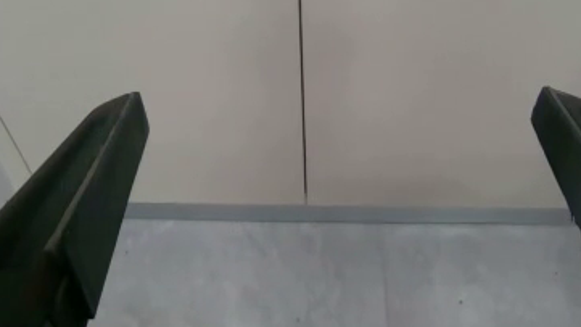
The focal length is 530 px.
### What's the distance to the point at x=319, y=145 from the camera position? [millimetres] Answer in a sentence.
Along the camera's viewing axis, the point at x=319, y=145 is 683 millimeters out.

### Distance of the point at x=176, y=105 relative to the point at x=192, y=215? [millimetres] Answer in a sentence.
Measured in 3D, the distance from the point at x=192, y=215 to the point at x=176, y=105 is 282 millimeters.

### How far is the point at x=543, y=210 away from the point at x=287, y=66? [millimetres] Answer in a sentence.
Measured in 3D, the distance from the point at x=543, y=210 to the point at x=287, y=66 is 488 millimeters.

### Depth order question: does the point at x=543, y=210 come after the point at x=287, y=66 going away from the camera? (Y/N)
Y

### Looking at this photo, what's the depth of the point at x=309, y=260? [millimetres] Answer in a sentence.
The point at x=309, y=260 has a depth from the camera of 825 millimeters.

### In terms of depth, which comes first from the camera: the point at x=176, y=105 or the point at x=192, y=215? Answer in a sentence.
Comparing the point at x=176, y=105 and the point at x=192, y=215, the smaller distance from the camera belongs to the point at x=176, y=105.

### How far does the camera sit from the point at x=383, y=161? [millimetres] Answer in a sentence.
The range from the camera to the point at x=383, y=161 is 702 millimeters.

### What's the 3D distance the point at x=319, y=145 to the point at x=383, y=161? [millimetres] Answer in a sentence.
The 3D distance between the point at x=319, y=145 and the point at x=383, y=161 comes to 91 millimeters.

